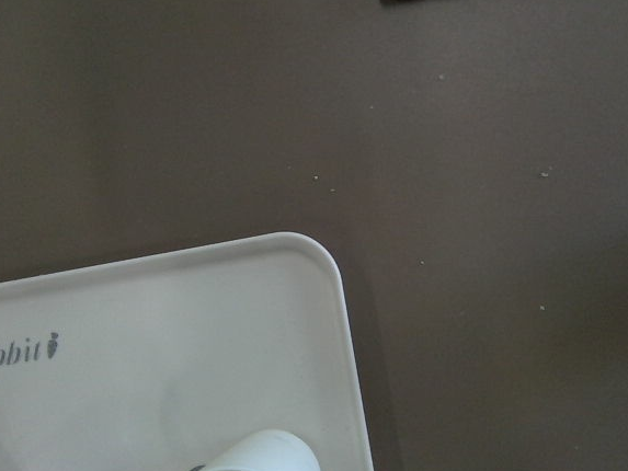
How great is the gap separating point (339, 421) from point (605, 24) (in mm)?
282

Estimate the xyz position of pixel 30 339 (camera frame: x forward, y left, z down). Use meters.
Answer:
(0.336, 0.187, 0.068)

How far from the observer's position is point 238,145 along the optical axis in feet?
1.058

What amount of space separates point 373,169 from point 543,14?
0.135 meters

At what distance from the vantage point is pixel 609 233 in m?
0.288

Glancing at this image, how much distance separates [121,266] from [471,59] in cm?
25.2

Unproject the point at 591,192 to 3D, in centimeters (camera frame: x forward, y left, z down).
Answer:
(29.0, -16.0, -2.5)

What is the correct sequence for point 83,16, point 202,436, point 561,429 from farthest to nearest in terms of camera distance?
point 83,16 → point 202,436 → point 561,429

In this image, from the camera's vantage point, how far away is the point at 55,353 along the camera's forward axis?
0.333 metres

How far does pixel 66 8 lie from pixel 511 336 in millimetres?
357

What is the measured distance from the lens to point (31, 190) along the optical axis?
0.342m

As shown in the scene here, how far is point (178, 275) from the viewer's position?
1.060 feet

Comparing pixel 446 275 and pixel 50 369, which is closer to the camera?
pixel 446 275

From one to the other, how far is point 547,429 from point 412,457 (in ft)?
0.259

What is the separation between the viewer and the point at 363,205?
309mm

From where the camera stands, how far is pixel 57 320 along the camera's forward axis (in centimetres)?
33.4

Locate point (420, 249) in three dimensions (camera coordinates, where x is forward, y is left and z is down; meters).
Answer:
(0.303, -0.064, 0.008)

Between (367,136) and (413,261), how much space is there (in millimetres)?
81

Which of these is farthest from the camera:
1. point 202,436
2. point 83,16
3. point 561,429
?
point 83,16

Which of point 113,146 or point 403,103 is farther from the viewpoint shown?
point 113,146

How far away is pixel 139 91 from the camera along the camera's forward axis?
0.334 meters

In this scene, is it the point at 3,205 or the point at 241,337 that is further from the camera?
the point at 3,205

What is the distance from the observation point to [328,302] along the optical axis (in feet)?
1.012
